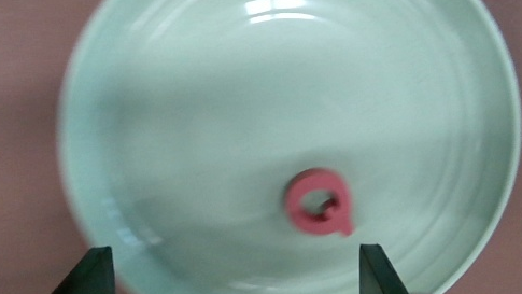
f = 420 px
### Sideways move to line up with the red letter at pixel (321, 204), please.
Something like 3.9 centimetres right.

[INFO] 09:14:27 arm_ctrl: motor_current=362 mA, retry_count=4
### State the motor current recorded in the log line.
362 mA

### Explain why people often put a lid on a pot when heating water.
A lid traps heat and steam, so the water boils sooner and uses less energy.

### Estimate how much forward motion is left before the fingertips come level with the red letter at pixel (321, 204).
4.1 centimetres in the pointing direction.

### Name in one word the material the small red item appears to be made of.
Plastic

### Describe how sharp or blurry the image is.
Slightly blurry, soft focus

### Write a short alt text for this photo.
A small red letter Q lies on a pale green dish between two dark gripper fingertips.

